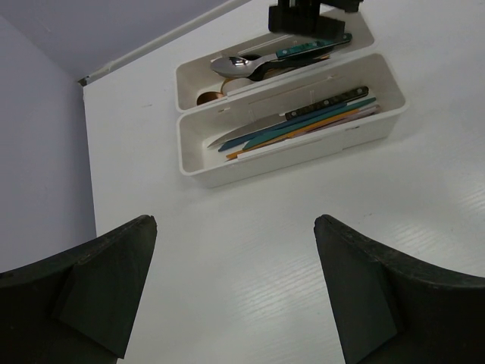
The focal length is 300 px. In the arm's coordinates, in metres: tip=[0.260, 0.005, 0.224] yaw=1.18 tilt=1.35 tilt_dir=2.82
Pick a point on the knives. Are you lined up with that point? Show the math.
Knives: pixel (303, 122)
Where the gripper would land if lowered straight down: (294, 280)
Gap right in the image ≈ 0.029 m
Gap up in the image ≈ 0.207 m
Image right, in the arm's axes = (cos(yaw), sin(yaw)) = (cos(1.18), sin(1.18)) = (0.381, 0.925)
Image up, in the arm's axes = (-sin(yaw), cos(yaw)) = (-0.925, 0.381)
Move = gap right × image right + gap up × image up = 0.029 × (0.381, 0.925) + 0.207 × (-0.925, 0.381) = (-0.180, 0.106) m
New position = tip + move = (0.260, 0.005) + (-0.180, 0.106) = (0.080, 0.111) m
Length of the move = √((-0.180)² + 0.106²) = 0.209 m
Lined up (within 0.02 m)? 0.209 ≥ 0.02, so no
